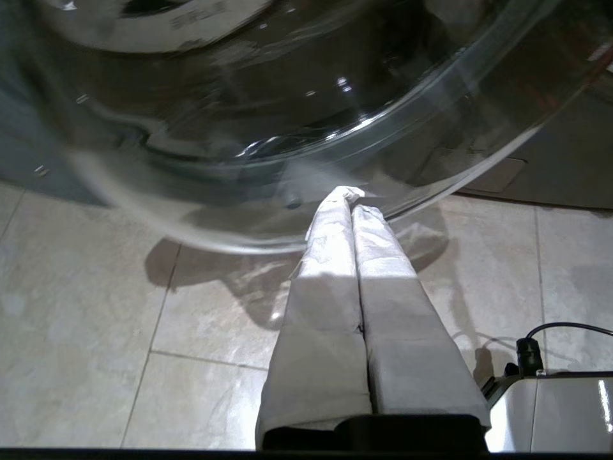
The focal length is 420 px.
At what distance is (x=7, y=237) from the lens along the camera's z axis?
0.78m

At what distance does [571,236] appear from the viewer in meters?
0.79

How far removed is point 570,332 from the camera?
28.04 inches

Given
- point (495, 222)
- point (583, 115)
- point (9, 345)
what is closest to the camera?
point (583, 115)

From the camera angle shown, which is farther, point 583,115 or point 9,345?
point 9,345

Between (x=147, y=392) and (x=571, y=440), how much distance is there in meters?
0.59

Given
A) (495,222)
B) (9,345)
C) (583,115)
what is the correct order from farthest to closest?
(495,222) > (9,345) > (583,115)

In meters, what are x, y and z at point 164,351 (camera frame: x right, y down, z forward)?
(-0.239, 0.205, 0.694)

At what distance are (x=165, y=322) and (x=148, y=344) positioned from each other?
43mm

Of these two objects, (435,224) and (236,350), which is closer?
(236,350)

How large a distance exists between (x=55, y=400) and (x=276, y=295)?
0.39 meters

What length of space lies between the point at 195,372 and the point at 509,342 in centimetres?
53.7

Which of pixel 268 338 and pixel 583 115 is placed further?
pixel 268 338

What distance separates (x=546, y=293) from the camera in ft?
2.43

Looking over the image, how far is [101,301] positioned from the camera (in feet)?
2.39

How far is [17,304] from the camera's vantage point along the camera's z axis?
725mm

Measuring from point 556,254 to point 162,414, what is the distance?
2.474 ft

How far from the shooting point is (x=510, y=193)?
781mm

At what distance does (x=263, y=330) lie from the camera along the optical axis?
71.1cm

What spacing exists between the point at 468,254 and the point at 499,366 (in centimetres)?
20.4

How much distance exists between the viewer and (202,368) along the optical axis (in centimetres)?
68.4

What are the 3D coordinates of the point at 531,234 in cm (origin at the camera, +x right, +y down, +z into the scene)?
(43.4, 1.0, 79.0)

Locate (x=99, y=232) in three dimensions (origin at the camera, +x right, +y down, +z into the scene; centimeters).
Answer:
(-39.0, 0.5, 78.3)
